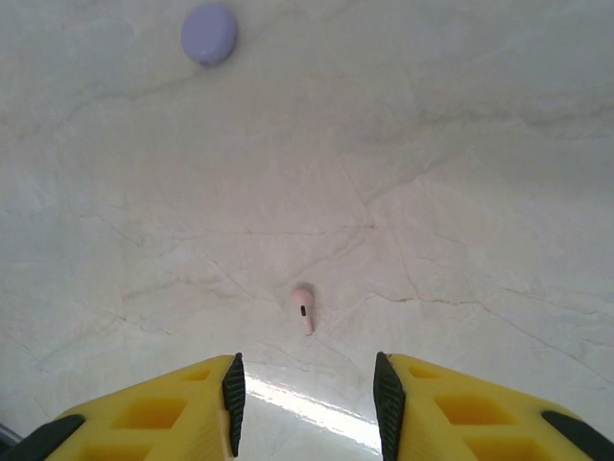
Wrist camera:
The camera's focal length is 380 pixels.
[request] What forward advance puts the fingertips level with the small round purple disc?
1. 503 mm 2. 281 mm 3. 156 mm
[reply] 2.
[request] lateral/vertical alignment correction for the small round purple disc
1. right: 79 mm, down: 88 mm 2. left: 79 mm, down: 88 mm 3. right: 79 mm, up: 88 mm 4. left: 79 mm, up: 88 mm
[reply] 4.
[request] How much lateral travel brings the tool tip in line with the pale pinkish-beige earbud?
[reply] left: 3 mm
